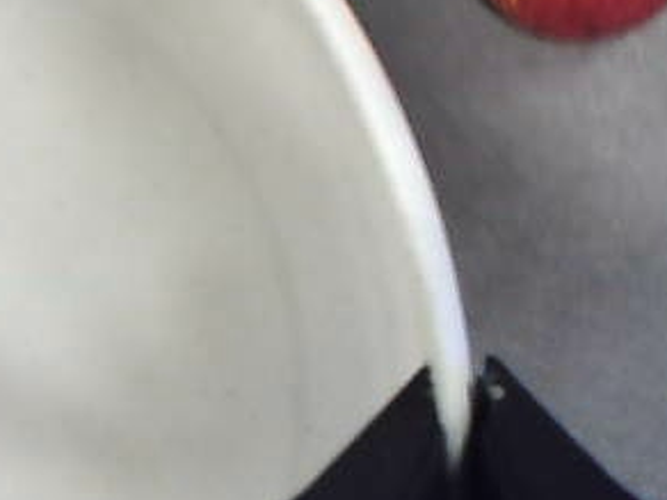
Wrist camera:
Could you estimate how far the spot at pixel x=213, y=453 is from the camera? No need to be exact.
17 cm
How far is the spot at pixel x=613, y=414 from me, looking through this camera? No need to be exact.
30 cm
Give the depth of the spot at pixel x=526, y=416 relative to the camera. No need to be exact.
11 cm
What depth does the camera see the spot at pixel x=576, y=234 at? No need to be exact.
31 cm
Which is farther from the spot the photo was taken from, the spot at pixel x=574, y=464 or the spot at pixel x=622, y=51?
the spot at pixel x=622, y=51
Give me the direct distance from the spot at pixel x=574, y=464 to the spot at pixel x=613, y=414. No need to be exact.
21 cm
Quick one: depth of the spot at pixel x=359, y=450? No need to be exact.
11 cm
